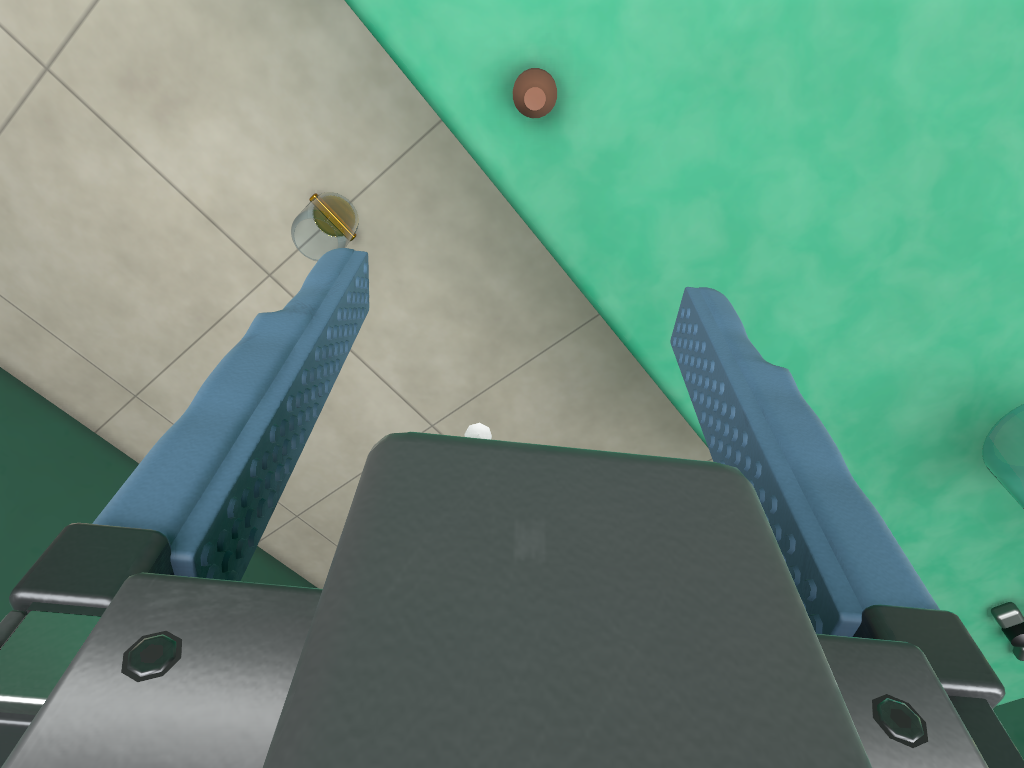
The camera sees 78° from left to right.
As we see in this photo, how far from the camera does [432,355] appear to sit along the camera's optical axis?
4.675 feet

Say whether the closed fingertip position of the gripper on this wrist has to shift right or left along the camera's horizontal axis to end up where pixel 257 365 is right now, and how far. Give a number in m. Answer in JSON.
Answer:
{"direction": "left", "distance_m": 0.048}

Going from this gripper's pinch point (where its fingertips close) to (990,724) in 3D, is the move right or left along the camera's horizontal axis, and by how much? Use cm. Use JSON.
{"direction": "right", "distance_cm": 5.0}

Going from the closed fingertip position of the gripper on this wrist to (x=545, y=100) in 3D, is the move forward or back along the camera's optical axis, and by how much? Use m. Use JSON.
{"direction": "forward", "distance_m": 0.244}

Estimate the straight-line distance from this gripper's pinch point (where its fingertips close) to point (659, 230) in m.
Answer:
0.356

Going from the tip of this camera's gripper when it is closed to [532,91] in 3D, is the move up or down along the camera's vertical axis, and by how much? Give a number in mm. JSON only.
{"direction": "up", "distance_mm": 165}

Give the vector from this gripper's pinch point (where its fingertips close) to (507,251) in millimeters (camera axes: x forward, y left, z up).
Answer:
(1117, 12, 245)

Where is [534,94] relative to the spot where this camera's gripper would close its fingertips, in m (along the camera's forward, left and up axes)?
(0.242, -0.011, 0.164)

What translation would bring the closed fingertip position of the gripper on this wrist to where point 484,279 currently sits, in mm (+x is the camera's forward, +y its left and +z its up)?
(1153, 60, 194)

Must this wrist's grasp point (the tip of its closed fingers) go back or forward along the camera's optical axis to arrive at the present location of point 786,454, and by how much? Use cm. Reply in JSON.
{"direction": "back", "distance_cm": 6.0}

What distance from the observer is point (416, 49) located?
0.427 m

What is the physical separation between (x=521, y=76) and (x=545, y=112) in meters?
0.027

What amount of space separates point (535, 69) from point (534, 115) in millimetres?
28

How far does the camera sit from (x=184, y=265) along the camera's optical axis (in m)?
1.321

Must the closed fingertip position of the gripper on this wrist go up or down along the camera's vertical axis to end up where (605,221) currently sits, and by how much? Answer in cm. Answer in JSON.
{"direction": "up", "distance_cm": 10.2}

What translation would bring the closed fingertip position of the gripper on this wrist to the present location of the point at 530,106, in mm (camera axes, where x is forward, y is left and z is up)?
(246, -9, 158)

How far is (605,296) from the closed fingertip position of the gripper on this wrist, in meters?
0.367

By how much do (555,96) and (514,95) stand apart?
2.7cm

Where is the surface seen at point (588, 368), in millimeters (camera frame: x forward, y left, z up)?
(1432, -172, 35)

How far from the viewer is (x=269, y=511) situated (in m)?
0.105
